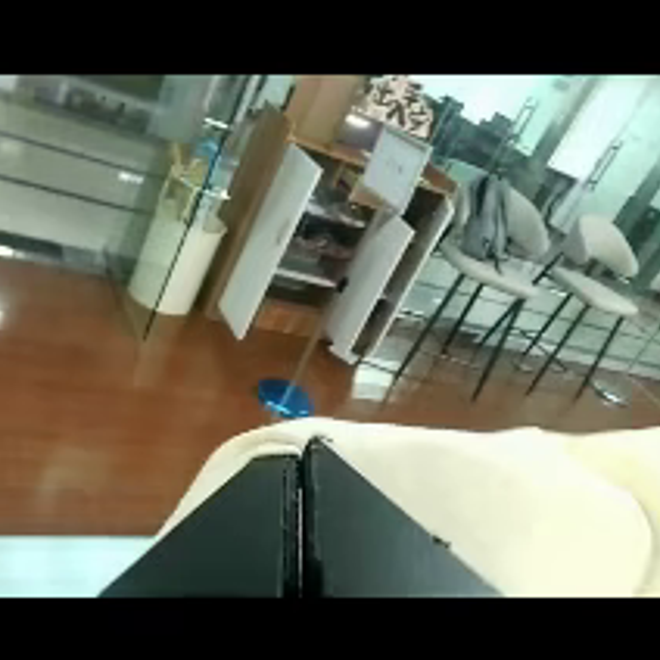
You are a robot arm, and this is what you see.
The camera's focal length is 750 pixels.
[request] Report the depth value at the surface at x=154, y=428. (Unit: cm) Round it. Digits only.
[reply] 246
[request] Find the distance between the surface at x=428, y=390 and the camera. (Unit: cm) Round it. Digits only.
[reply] 368
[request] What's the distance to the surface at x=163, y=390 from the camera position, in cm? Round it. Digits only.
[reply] 267
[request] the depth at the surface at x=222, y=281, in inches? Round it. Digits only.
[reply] 122
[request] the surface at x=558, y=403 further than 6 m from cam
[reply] No
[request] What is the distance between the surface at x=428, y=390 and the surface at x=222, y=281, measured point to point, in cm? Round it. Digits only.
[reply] 120
